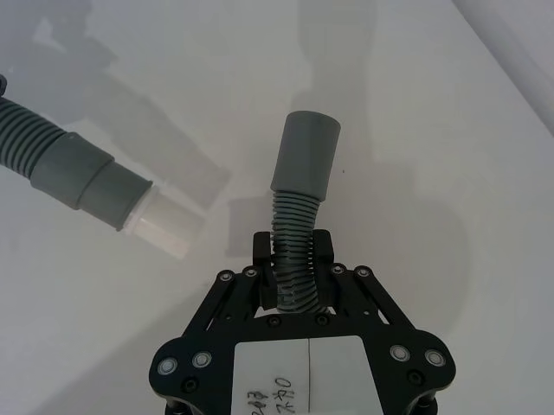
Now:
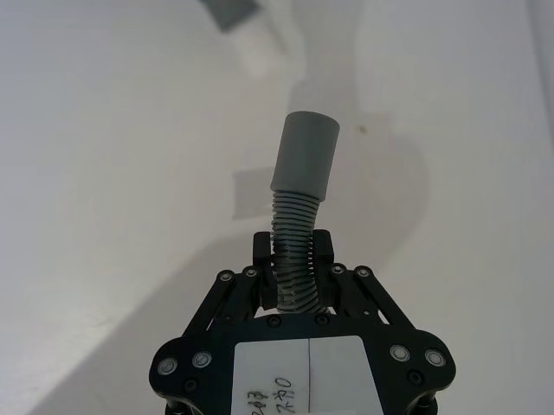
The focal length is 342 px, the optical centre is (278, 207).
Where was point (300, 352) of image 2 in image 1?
moved
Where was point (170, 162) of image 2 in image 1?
[113, 366]
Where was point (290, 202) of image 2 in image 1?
moved
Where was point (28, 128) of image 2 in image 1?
out of view
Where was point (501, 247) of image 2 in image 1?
out of view
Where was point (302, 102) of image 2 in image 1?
[243, 247]
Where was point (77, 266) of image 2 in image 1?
out of view
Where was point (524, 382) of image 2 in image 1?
out of view
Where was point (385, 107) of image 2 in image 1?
[345, 218]
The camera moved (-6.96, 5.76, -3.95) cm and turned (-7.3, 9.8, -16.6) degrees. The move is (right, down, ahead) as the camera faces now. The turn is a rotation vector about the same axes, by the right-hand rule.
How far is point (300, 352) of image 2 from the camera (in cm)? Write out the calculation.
Same point in image 1: it moved, so can't triangulate
Estimated depth ≈ 10.3 cm
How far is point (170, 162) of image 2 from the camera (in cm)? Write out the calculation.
Same point in image 1: (113, 366)
Lens distortion: small
Corrected for the turn = (113, 366) rotated by (7.3, -9.8, 16.6) degrees = (7, 266)
Shift in x = 7 − 170 = -163 px
Pixels from centre = 7 − 278 = -271 px
Depth = (focal length × move right − pixels from centre × move ahead) ÷ shift = (342 × (-6.96) − (-271) × (-3.95)) ÷ (-163) = (-2380.32 − 1070.45) ÷ (-163) = -3450.77 ÷ (-163) = 21.2 cm
